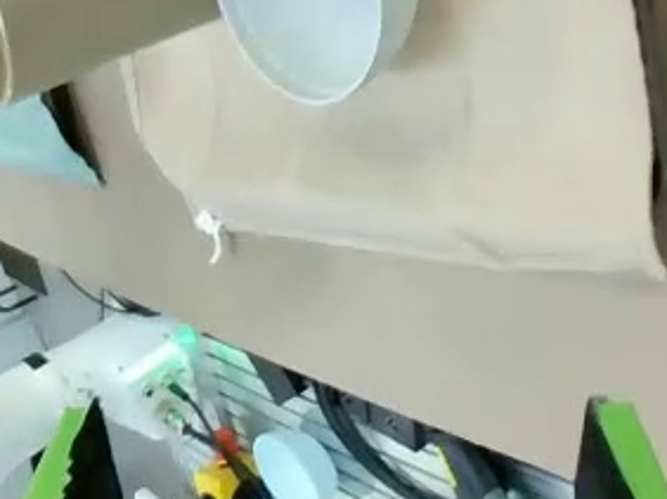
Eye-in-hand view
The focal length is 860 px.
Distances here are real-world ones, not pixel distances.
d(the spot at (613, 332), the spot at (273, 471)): 0.663 m
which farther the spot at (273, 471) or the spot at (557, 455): the spot at (273, 471)
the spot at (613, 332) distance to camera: 0.384 m
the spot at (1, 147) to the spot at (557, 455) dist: 0.701 m
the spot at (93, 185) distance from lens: 0.775 m
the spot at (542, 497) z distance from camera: 0.706 m
